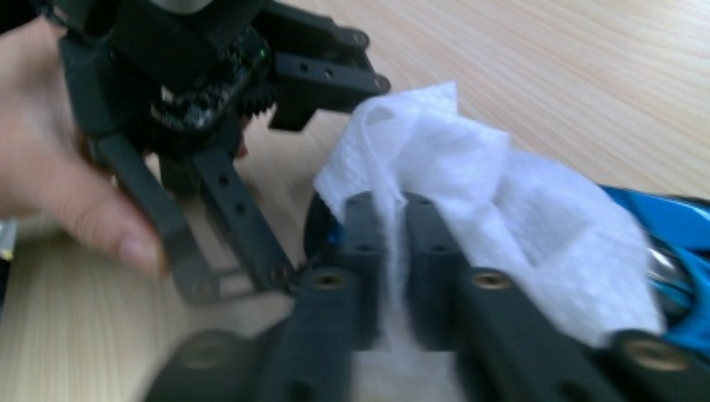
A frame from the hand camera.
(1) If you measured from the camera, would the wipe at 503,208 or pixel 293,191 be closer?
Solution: I'd say the wipe at 503,208.
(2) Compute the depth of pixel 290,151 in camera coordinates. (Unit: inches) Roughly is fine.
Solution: It's 8 in away.
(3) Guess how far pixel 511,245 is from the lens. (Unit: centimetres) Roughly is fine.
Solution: Roughly 9 cm.
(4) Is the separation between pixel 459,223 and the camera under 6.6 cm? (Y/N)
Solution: N.
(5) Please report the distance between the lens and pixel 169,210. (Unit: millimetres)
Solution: It's roughly 105 mm from the lens.
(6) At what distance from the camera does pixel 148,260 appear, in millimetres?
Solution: 106 mm from the camera.
